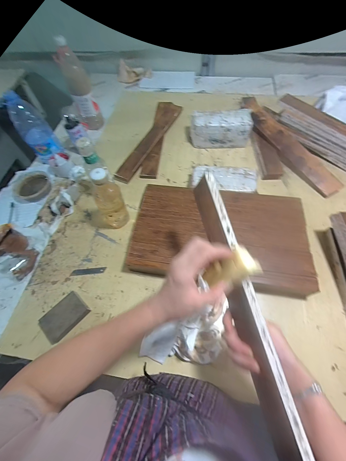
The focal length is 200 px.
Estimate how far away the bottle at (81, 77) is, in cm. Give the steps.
Edge pixels: (57, 36), (98, 130)
Physical size ≈ 40.6 cm
Size in the image = √((98 − 57)² + (130 − 36)²) = 103 px
Distance = focal length × physical size / size in the image = 200 × 40.6 / 103 = 78.8 cm
